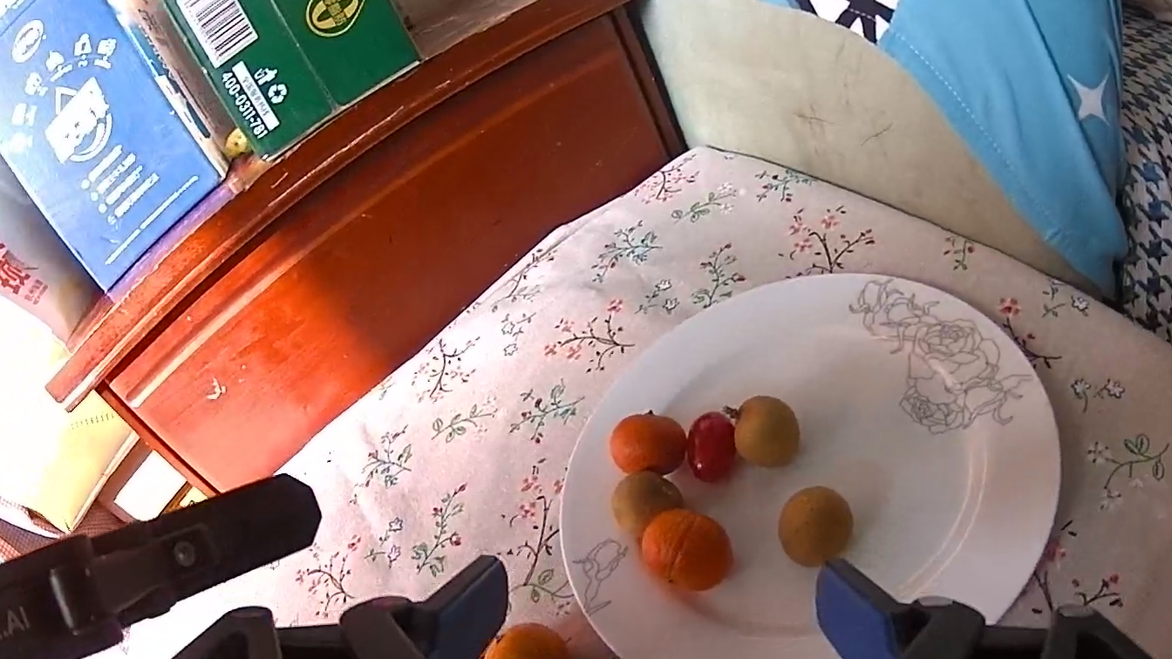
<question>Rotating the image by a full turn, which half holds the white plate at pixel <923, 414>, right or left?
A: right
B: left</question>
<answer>A: right</answer>
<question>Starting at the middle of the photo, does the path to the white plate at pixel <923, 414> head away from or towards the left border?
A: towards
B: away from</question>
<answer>B: away from</answer>
